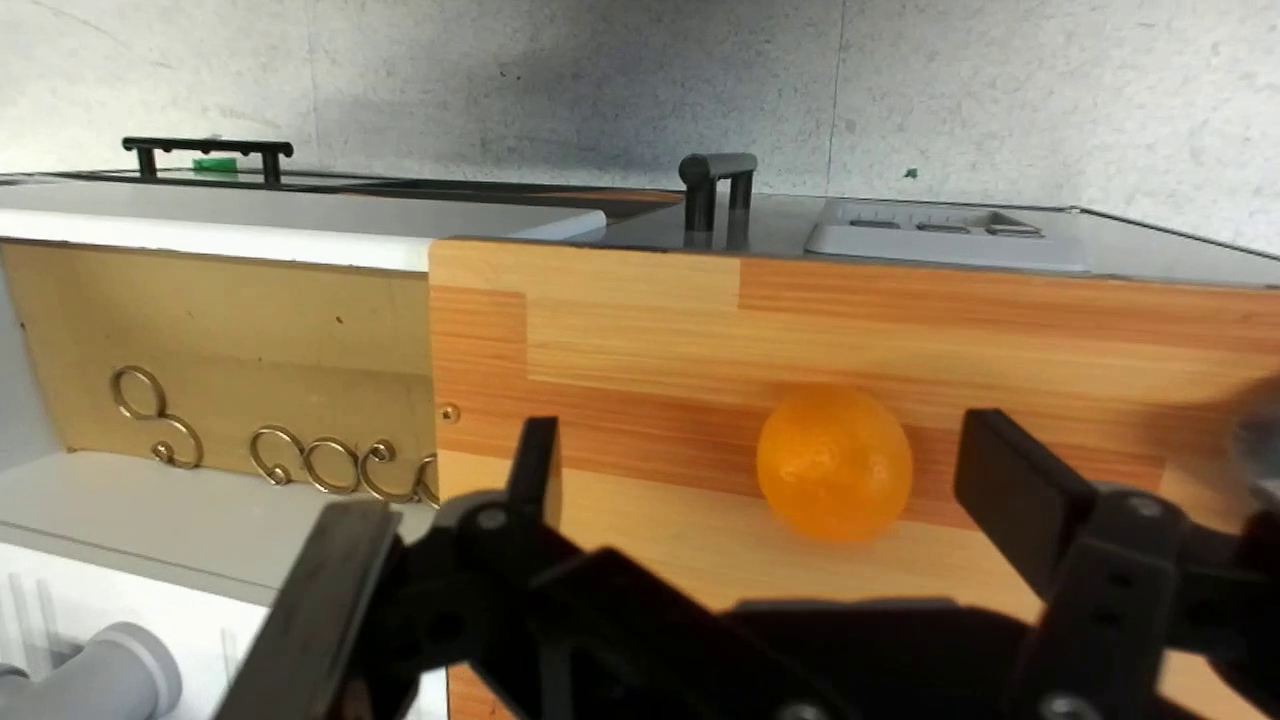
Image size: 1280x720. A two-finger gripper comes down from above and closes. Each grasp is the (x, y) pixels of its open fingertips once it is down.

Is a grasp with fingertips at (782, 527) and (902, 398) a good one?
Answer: Yes

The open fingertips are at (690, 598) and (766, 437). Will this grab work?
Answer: No

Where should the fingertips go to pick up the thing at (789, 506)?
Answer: [[734, 498], [945, 425]]

